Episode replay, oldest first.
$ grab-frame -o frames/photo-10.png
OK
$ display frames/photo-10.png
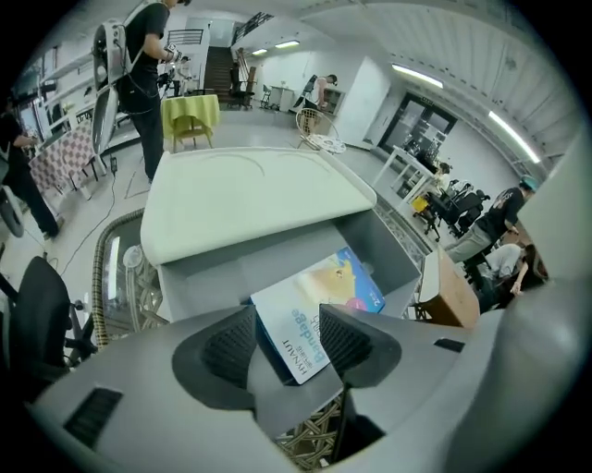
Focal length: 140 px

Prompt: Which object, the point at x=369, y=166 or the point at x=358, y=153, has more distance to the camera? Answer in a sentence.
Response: The point at x=358, y=153 is farther.

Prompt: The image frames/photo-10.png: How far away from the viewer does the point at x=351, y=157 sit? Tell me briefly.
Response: Somewhere near 2.8 metres.

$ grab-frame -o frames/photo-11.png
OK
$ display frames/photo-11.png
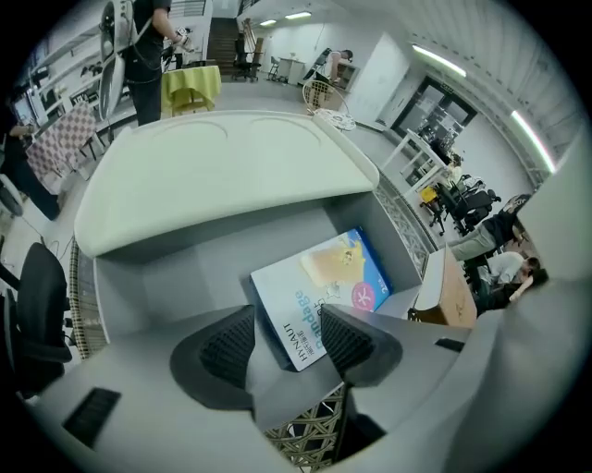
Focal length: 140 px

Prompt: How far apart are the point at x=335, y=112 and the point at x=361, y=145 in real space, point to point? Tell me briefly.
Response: Approximately 1.4 metres.

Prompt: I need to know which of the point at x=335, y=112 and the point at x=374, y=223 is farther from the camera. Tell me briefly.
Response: the point at x=335, y=112

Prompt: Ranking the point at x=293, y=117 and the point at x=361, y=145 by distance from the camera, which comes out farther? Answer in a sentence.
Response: I'd go with the point at x=361, y=145.

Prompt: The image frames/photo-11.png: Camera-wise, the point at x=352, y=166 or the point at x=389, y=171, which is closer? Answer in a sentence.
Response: The point at x=352, y=166 sits closer.

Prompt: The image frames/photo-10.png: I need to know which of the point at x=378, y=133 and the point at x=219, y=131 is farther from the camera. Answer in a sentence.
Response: The point at x=378, y=133 is further away.

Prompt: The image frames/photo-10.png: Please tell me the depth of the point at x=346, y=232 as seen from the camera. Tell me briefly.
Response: 0.2 metres from the camera.

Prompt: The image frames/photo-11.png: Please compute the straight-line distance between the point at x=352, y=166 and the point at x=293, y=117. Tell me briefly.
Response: Around 0.1 metres, point to point.

